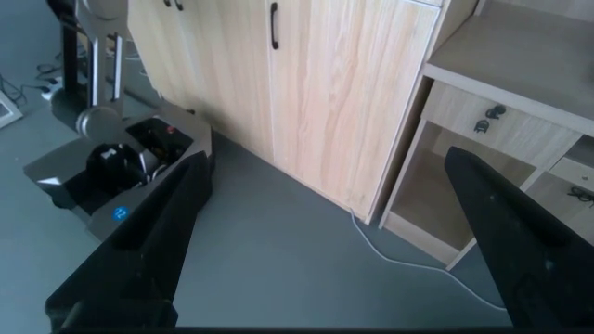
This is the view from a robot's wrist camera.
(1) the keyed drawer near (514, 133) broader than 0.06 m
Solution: Yes.
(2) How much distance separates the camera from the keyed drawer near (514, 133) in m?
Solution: 0.632 m.
